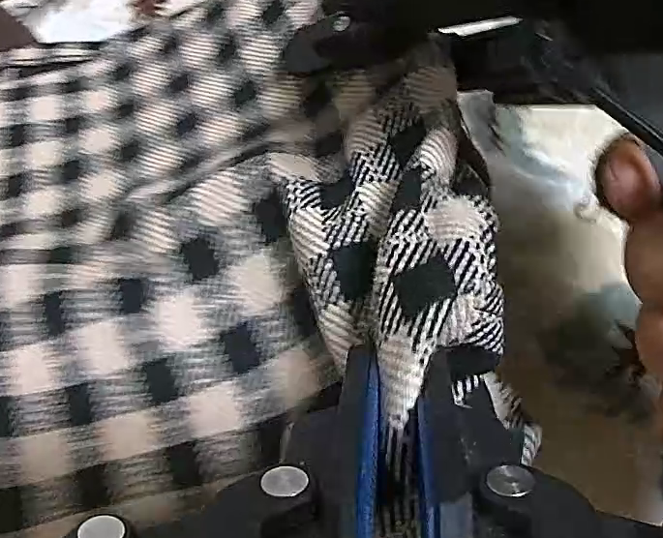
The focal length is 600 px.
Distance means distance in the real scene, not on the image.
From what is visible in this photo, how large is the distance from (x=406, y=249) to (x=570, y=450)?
86mm

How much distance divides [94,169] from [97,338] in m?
0.09

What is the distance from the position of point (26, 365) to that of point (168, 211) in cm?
7.3

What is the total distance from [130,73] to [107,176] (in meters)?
0.07

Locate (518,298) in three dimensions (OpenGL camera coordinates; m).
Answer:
(0.064, -0.011, -0.199)

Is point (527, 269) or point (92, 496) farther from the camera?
point (527, 269)

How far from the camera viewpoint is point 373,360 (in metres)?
0.12

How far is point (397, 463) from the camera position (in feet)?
0.36

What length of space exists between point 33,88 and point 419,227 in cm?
20.7

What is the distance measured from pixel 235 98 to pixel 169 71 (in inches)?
1.86

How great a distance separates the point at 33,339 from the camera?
159 millimetres

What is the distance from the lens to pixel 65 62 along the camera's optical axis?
266mm

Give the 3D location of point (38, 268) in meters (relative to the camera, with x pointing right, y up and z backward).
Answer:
(-0.097, -0.002, -0.182)

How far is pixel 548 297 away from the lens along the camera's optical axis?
0.20 m

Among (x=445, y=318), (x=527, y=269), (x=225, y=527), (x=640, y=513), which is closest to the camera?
(x=225, y=527)

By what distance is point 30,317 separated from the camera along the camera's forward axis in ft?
0.54

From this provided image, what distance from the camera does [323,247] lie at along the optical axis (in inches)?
6.32

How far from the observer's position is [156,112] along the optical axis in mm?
239

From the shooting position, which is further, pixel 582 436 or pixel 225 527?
pixel 582 436

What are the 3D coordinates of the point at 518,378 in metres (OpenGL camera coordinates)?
(0.059, -0.036, -0.182)

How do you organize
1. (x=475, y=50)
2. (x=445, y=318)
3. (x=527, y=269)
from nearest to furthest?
(x=445, y=318) → (x=475, y=50) → (x=527, y=269)

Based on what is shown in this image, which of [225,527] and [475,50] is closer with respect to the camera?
[225,527]

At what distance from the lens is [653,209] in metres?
0.11
